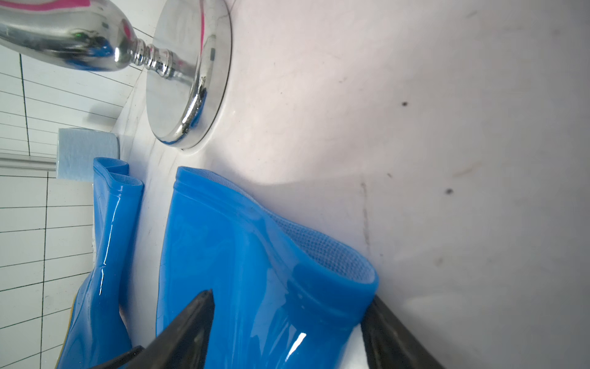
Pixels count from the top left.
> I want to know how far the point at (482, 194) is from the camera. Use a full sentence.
The distance between the lens and the point at (482, 194) is 7.1 cm.
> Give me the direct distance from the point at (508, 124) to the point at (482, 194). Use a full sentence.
The vector from the point at (508, 124) to the point at (482, 194) has a length of 2.3 cm.
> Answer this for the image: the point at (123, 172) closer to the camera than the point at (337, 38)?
no
